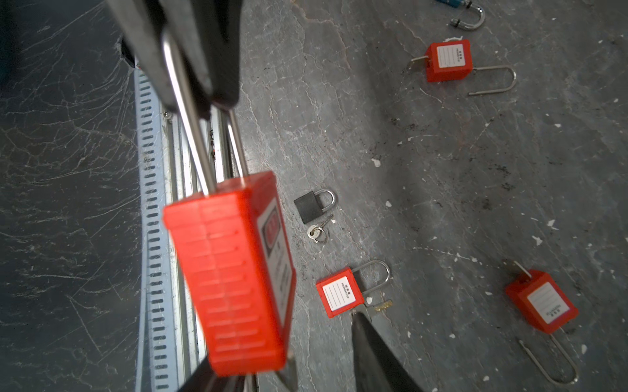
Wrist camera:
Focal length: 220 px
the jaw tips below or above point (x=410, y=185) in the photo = below
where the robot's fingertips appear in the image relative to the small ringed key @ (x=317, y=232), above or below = below
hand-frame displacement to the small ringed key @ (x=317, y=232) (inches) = right 1.0, then down 3.1, then forward 6.7
